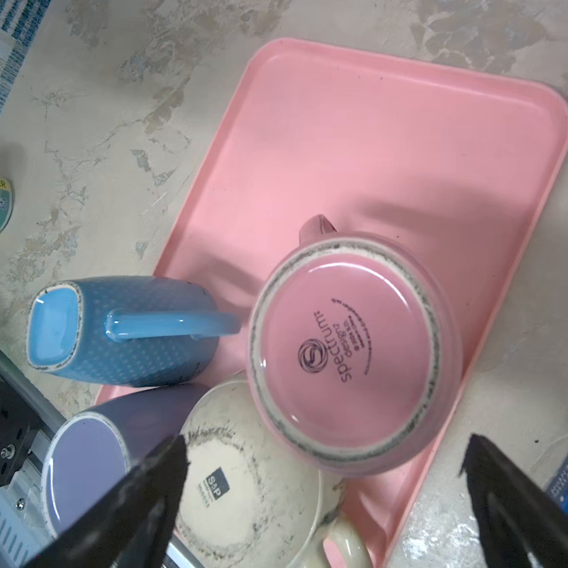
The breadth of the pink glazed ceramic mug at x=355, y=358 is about eight centimetres.
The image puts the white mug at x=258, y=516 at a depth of fifteen centimetres.
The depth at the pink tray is twenty-four centimetres.
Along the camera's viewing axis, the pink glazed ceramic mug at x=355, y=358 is twelve centimetres out.
